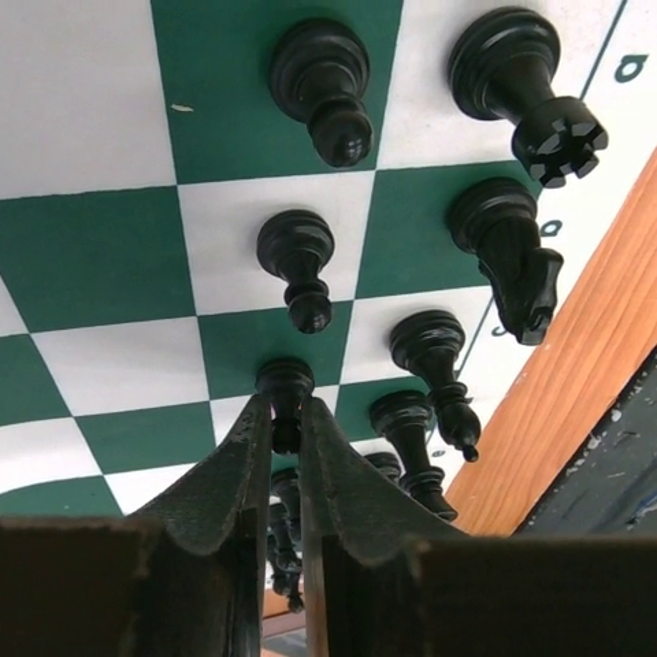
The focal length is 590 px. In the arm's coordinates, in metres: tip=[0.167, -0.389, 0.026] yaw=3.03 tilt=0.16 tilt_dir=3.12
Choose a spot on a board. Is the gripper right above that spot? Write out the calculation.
Board: at (2, 170)
Going straight down, the gripper lands at: (281, 369)
Gap right in the picture ≈ -0.048 m
Gap up in the picture ≈ 0.068 m
Picture right, in the arm's axes = (cos(yaw), sin(yaw)) = (cos(3.03), sin(3.03)) = (-0.994, 0.111)
Picture up, in the arm's axes = (-sin(yaw), cos(yaw)) = (-0.111, -0.994)
Move = gap right × picture right + gap up × picture up = -0.048 × (-0.994, 0.111) + 0.068 × (-0.111, -0.994) = (0.040, -0.073) m
New position = tip + move = (0.167, -0.389) + (0.040, -0.073) = (0.207, -0.462) m
Distance to move = √(0.040² + (-0.073)²) = 0.083 m
Lined up (within 0.02 m)? 0.083 ≥ 0.02, so no
